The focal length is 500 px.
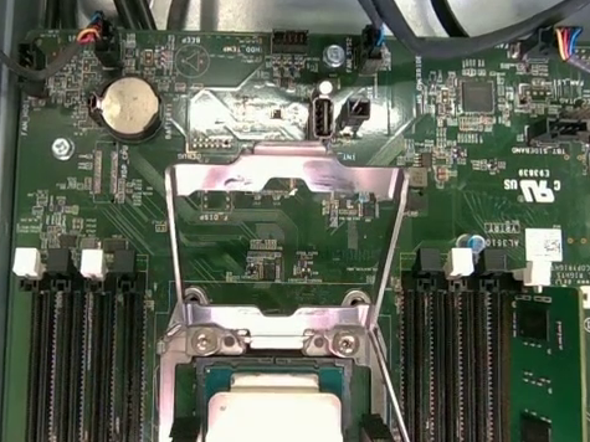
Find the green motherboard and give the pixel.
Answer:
(104, 242)

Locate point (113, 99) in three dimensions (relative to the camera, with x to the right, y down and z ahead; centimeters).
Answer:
(-6.2, -4.1, 16.4)

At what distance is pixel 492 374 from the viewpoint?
16.7 cm

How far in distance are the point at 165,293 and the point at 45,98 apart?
8.1cm

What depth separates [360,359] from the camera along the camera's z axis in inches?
6.54

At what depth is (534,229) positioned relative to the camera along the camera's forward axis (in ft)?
0.590

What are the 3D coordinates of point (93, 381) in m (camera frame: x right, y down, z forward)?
(-0.066, 0.053, 0.156)

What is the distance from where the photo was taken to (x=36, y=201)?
0.163m

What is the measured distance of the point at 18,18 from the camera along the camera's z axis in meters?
0.166

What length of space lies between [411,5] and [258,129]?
83 mm

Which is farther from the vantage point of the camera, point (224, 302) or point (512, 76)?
point (512, 76)

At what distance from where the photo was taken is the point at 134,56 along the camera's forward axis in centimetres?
17.2

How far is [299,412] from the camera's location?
0.500ft

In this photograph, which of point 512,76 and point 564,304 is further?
point 512,76

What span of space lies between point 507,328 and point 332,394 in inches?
2.44

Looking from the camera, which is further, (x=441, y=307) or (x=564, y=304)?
(x=441, y=307)

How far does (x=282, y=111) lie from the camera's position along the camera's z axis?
17.5 centimetres

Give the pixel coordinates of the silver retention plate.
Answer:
(285,178)
